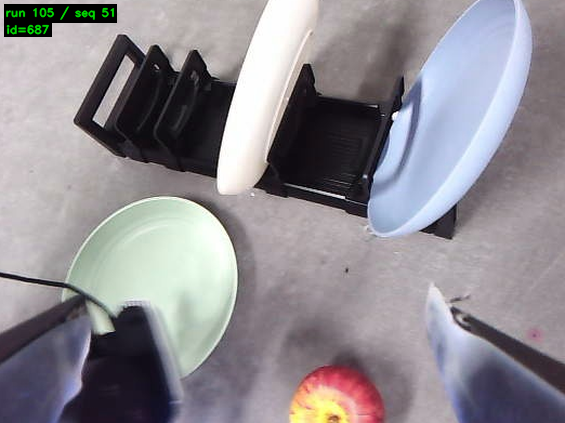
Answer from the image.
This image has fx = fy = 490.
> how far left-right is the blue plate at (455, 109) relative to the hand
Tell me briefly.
About 6.2 inches right, I think.
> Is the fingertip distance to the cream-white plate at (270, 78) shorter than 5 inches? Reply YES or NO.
NO
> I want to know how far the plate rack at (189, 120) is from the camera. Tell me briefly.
The plate rack at (189, 120) sits about 21.8 inches away.
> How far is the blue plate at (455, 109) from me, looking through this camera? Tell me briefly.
It's 15.8 inches away.
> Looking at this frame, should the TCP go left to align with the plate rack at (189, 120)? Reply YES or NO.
YES
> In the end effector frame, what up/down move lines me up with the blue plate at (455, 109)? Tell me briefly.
Move 0.3 inches up.
